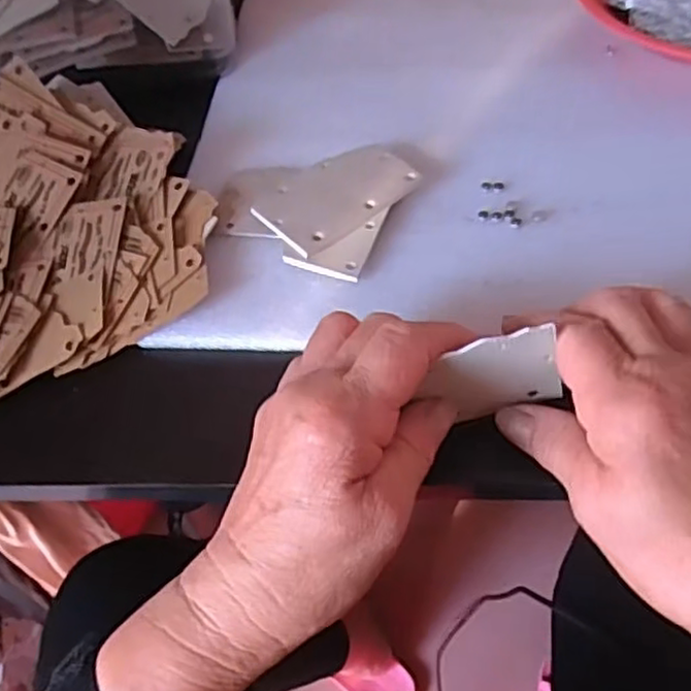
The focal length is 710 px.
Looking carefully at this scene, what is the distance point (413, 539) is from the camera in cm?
99.8

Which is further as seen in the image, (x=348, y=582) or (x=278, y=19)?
(x=278, y=19)

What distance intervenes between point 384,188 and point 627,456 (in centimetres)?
21.2

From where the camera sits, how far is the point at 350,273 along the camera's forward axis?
0.367 m

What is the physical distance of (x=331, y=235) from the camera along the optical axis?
37.8 centimetres

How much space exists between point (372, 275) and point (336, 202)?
0.170 feet

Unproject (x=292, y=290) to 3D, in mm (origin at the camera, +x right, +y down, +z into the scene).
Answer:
(-27, -29, 370)

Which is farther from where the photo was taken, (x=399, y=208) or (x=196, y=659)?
(x=399, y=208)

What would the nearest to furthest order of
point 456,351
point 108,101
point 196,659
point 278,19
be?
point 196,659, point 456,351, point 108,101, point 278,19

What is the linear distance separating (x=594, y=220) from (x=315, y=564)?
24.2cm

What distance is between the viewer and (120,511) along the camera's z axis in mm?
651

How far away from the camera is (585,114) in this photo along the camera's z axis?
1.417ft

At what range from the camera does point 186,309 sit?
1.187 ft

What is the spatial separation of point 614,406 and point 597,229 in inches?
6.11

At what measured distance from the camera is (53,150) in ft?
1.363

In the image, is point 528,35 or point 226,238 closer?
point 226,238

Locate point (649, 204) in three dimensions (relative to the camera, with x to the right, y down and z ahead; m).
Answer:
(0.162, -0.075, 0.381)

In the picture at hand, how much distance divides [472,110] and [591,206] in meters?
0.109

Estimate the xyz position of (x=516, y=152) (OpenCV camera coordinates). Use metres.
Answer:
(0.100, -0.113, 0.418)

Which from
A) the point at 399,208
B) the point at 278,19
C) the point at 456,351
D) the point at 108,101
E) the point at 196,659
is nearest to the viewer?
the point at 196,659

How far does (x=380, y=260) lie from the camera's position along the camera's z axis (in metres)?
0.373

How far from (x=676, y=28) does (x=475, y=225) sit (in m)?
0.191

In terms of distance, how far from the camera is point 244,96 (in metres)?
0.482
